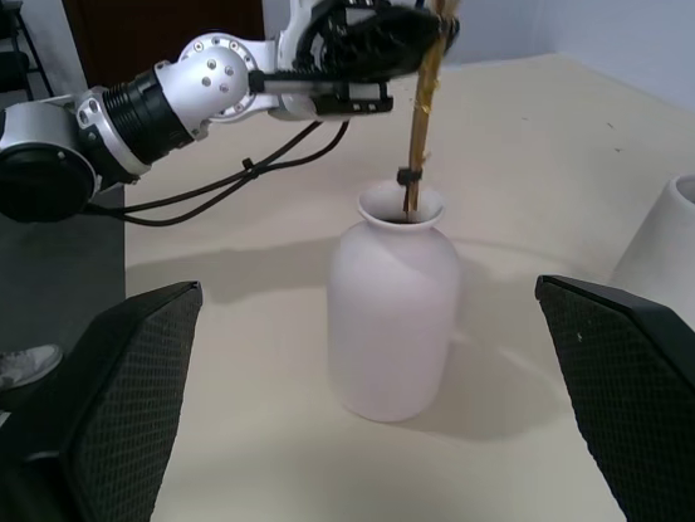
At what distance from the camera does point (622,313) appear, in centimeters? Close to 7.7 cm.
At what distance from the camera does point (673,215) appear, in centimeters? Close to 28.0 cm.
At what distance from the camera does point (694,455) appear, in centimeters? Close to 6.2 cm.
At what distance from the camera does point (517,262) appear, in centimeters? Close to 43.5 cm.
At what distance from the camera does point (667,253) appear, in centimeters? Close to 28.7 cm.
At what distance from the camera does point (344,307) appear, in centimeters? Close to 27.0 cm.
